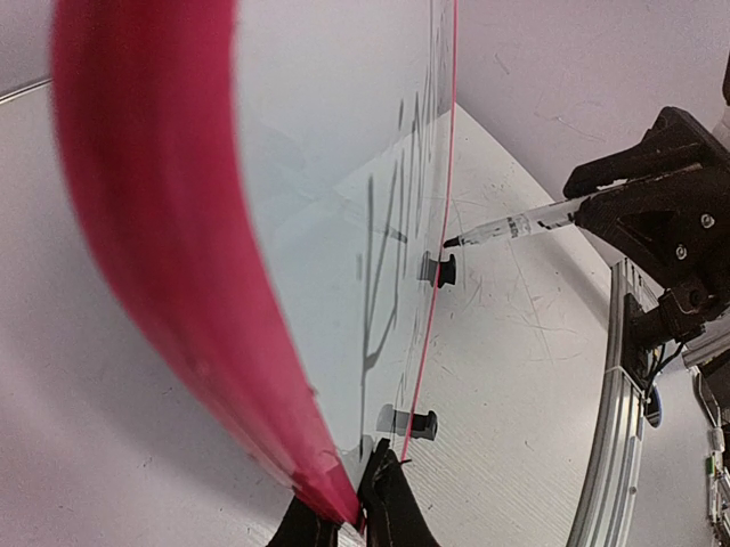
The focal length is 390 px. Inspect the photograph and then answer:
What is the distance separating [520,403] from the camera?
1.163 feet

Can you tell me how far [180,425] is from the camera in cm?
21.1

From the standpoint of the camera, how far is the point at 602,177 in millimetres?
133

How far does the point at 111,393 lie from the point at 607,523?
1.634 feet

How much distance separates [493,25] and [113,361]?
0.750 metres

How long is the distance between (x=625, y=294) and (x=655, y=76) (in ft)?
1.292

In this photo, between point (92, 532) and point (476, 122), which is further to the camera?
point (476, 122)

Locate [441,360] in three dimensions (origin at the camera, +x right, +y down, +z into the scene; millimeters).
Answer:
(77, 84, 335)

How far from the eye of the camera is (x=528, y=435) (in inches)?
13.26

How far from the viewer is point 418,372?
316 millimetres

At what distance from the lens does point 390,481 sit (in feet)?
0.244

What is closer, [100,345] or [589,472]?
[100,345]

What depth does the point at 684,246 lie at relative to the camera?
0.447ft

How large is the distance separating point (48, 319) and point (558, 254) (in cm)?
63.2

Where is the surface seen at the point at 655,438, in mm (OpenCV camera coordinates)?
(480, 275, 451)

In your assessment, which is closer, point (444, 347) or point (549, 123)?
point (444, 347)

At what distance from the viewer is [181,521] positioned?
178 millimetres

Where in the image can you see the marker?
[513,225]
